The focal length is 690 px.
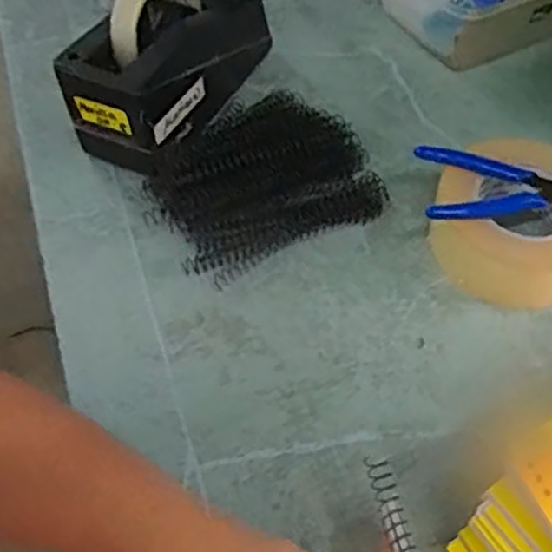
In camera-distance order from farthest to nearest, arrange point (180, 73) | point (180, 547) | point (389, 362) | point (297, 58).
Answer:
point (297, 58), point (180, 73), point (389, 362), point (180, 547)

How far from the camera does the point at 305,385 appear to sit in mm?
475

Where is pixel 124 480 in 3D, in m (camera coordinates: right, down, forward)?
(-0.069, 0.094, 0.325)

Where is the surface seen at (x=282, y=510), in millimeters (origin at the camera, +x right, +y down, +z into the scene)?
(4, 145, 424)

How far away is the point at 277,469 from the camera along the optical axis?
1.441 feet

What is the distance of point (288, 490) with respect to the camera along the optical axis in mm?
430

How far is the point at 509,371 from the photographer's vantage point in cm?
47.2

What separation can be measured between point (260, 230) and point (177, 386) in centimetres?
14.3

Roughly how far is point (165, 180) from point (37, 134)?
15.3cm

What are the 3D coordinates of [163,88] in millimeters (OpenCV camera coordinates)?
(-86, -147, 567)

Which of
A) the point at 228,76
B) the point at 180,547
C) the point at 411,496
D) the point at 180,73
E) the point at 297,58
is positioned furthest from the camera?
the point at 297,58

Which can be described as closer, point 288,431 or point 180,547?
point 180,547

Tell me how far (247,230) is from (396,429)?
0.199m

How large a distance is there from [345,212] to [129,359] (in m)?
0.204

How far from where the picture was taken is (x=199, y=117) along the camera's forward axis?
611mm

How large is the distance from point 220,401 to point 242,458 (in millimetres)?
46

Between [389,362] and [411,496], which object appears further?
[389,362]

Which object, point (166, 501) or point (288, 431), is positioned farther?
point (288, 431)

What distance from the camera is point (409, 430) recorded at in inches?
17.67

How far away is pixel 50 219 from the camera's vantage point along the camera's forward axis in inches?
23.23

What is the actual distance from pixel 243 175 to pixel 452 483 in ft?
0.953

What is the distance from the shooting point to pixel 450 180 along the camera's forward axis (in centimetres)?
52.4

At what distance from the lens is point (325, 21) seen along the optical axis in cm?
75.5
